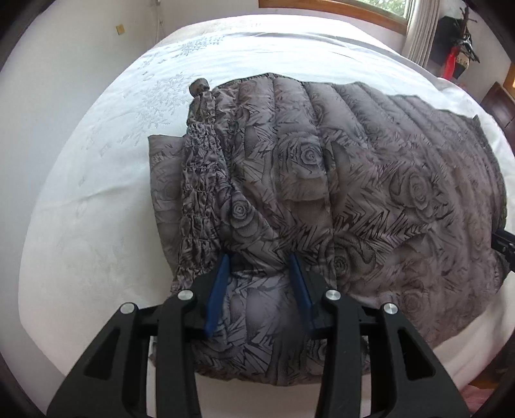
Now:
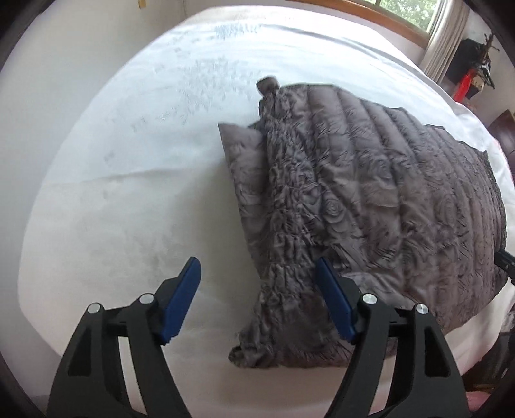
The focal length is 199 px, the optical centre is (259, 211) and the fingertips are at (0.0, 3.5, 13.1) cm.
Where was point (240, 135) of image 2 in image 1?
[162, 145]
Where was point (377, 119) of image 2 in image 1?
[317, 97]
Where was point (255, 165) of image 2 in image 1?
[172, 171]
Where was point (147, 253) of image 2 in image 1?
[104, 264]
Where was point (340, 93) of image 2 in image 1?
[276, 80]
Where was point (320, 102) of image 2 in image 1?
[247, 94]
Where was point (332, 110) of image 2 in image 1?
[258, 100]
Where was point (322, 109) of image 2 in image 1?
[247, 101]
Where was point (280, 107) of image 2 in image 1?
[205, 108]
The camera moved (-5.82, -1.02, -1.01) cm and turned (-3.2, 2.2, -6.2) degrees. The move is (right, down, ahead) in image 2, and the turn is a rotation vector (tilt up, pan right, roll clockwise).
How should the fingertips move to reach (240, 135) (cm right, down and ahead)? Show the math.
In image 1: (162, 145)
Lens distortion: too large to triangulate
Depth by eye: about 14.4 cm
Right of the camera: about -1.4 cm
Down from the camera: about -5.8 cm
Offset = (right, down, depth) - fingertips = (-1.4, -5.8, 14.4) - (0.0, 3.5, 13.1) = (-1.4, -9.3, 1.3) cm
Is that point where the fingertips would close? no
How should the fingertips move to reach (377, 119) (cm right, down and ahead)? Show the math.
In image 1: (317, 97)
Lens distortion: too large to triangulate
Depth by eye: about 15.0 cm
Right of the camera: about 11.3 cm
Down from the camera: about -8.8 cm
Offset = (right, down, depth) - fingertips = (11.3, -8.8, 15.0) - (0.0, 3.5, 13.1) = (11.3, -12.3, 1.9) cm
Is that point where the fingertips would close? no
